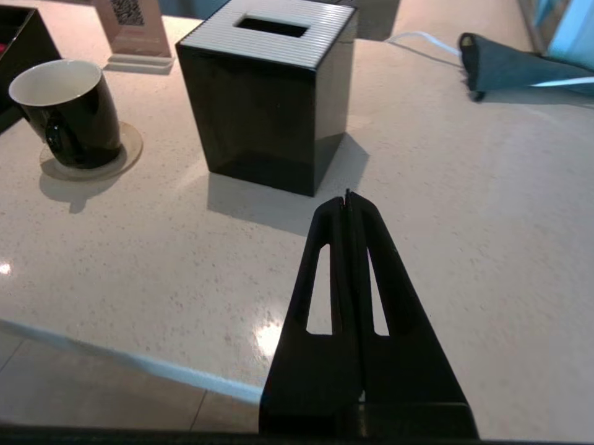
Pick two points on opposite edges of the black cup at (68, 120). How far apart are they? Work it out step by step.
Physical span ≈ 8.4 cm
Opposite edges: (41, 139), (109, 92)
Span in pixels = √((109 - 41)² + (139 - 92)²) = 83 px
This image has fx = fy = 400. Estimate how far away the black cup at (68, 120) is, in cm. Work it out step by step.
Depth = focal length · physical span / span in pixels = 400 · 8.4 / 83 = 40.5 cm
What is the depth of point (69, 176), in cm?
46.0
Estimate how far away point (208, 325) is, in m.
0.35
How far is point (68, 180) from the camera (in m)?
0.45
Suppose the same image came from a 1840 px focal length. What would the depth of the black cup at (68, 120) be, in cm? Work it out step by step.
Depth = focal length · physical span / span in pixels = 1840 · 8.4 / 83 = 186.2 cm
